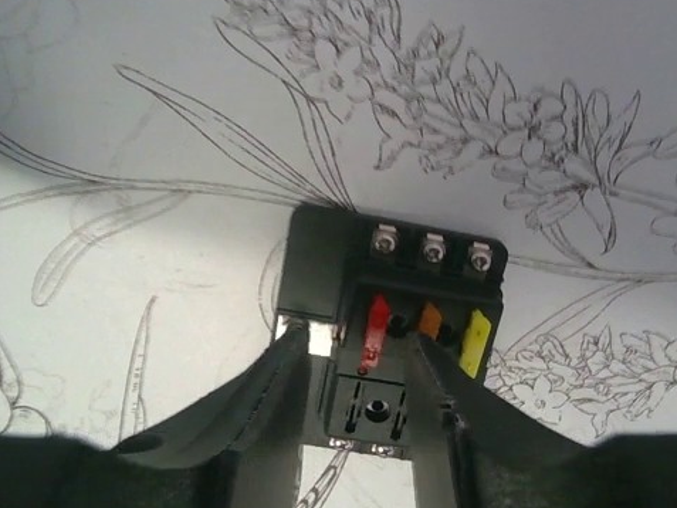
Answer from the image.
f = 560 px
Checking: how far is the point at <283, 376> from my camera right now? 106 mm
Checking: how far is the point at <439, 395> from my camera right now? 96 mm
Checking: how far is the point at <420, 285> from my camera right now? 166 mm
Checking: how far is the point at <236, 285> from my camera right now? 188 mm
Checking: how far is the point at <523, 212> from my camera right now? 178 mm
